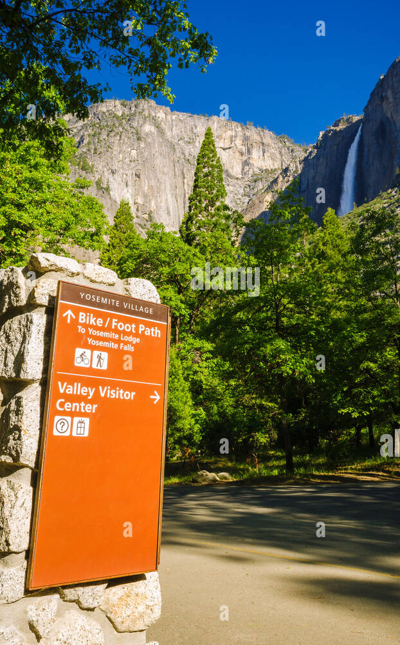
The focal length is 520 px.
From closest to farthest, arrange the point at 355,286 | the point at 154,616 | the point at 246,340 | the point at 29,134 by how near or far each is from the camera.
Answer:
the point at 154,616 → the point at 29,134 → the point at 246,340 → the point at 355,286

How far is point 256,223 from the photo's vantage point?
64.6ft

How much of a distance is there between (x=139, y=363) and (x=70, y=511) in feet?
3.49

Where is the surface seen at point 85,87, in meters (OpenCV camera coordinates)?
(-2.07, -4.25, 9.35)

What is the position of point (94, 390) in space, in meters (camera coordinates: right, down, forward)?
(-0.69, 0.45, 3.47)

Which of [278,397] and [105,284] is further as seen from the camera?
[278,397]

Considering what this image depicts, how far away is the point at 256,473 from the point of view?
20.1 meters

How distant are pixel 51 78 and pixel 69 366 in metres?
7.39

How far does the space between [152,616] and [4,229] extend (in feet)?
49.6

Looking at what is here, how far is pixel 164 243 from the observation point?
2583 cm

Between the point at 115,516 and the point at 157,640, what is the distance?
4.89ft

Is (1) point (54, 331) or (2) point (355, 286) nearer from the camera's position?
(1) point (54, 331)

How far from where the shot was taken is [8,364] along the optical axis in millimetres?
3356

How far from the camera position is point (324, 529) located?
8.44 meters

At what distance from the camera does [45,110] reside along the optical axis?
941 centimetres

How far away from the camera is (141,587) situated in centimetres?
355

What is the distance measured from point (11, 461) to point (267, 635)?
2.59 meters

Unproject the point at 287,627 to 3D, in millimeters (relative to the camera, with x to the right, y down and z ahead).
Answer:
(731, 2544, 4343)

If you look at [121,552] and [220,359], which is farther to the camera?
[220,359]

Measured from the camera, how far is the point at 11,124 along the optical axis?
9.37m

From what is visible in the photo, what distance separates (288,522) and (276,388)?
10417 millimetres

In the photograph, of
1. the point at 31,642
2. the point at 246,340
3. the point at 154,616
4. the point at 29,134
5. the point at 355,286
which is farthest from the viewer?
the point at 355,286

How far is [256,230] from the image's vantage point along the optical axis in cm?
1992
